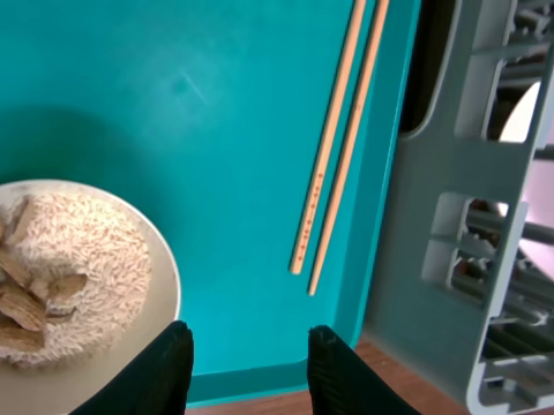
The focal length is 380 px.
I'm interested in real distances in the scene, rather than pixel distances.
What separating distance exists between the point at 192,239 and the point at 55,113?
0.104 meters

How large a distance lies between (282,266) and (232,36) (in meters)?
0.154

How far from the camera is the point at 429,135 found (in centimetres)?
25.6

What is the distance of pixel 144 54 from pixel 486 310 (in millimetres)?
238

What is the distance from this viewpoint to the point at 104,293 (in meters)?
0.201

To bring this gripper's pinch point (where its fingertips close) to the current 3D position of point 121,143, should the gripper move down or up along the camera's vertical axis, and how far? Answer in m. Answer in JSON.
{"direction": "up", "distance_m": 0.070}

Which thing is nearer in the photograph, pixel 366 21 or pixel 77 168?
pixel 77 168

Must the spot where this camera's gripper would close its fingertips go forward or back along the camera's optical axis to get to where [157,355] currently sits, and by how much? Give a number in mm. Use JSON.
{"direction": "back", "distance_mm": 23}

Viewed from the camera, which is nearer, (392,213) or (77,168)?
(77,168)

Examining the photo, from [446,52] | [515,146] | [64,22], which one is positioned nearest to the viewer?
[64,22]

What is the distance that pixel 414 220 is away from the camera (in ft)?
0.863

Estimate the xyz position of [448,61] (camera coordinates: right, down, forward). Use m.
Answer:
(0.109, -0.094, 0.247)

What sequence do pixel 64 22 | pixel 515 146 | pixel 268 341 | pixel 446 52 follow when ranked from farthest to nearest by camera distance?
1. pixel 268 341
2. pixel 446 52
3. pixel 515 146
4. pixel 64 22

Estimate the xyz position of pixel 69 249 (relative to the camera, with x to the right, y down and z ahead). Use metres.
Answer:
(-0.111, 0.023, 0.193)

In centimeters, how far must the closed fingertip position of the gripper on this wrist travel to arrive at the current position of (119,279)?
13.6

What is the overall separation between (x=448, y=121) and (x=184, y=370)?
22.4 cm

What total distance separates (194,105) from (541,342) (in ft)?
1.173

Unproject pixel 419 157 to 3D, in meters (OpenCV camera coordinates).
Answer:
(0.097, -0.034, 0.263)

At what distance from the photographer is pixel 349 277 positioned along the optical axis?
29.0 centimetres

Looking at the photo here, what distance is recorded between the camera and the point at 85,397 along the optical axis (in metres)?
0.184

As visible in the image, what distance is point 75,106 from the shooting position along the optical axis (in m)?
0.193

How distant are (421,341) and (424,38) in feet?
0.683

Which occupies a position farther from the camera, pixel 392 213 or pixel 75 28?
pixel 392 213

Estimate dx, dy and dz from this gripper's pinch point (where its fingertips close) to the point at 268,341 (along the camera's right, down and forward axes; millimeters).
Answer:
(1, 65, 181)

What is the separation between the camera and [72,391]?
0.187 meters

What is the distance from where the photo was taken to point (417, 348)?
10.19 inches

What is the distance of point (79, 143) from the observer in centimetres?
19.7
